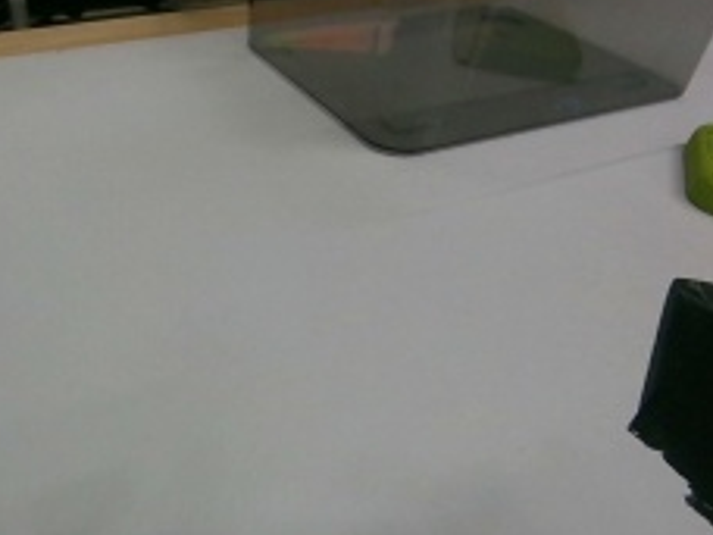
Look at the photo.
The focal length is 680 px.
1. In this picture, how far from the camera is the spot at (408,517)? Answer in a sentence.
The spot at (408,517) has a depth from the camera of 7.1 inches.
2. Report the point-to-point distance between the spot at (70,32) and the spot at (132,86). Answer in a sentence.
The straight-line distance between the spot at (70,32) and the spot at (132,86) is 5.5 inches.
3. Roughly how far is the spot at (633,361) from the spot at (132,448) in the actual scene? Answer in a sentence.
The distance separating the spot at (633,361) and the spot at (132,448) is roughly 6.6 inches.
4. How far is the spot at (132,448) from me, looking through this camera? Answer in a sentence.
Looking through the camera, the spot at (132,448) is about 7.2 inches away.
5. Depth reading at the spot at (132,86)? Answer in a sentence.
The distance between the lens and the spot at (132,86) is 14.1 inches.
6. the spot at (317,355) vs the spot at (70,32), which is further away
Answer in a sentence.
Depth comparison of the spot at (317,355) and the spot at (70,32): the farther is the spot at (70,32).
